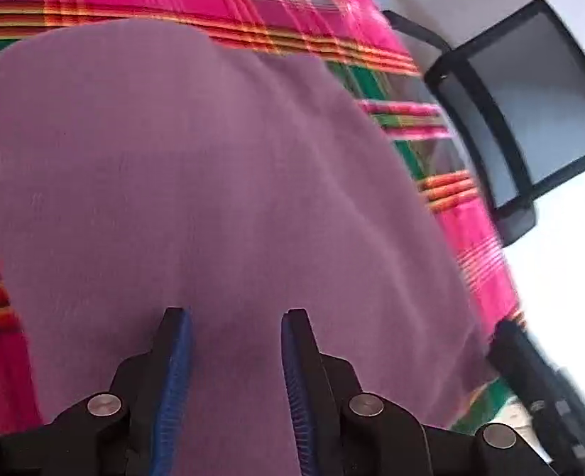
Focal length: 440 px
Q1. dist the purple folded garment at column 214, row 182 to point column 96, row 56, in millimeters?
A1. About 61 mm, straight-line.

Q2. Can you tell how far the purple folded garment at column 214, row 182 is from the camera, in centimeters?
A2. Maybe 14.5 cm.

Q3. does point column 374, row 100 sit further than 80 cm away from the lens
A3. No

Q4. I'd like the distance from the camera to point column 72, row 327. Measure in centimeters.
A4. Its depth is about 11.5 cm.

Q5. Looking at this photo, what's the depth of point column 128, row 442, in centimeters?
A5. That's 7.0 cm.

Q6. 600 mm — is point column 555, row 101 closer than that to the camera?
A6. No

